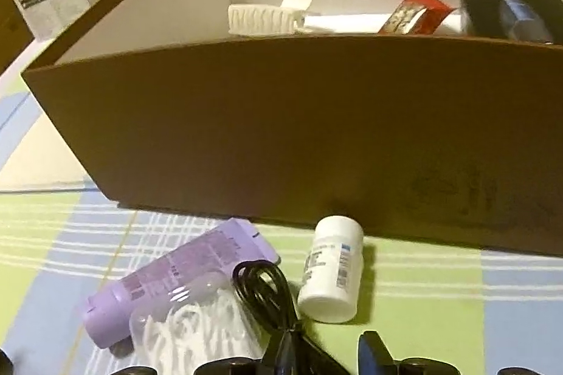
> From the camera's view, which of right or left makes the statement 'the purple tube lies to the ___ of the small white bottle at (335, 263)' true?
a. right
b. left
b. left
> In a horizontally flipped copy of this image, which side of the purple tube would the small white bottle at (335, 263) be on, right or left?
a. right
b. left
b. left
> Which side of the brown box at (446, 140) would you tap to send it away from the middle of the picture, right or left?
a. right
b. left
b. left
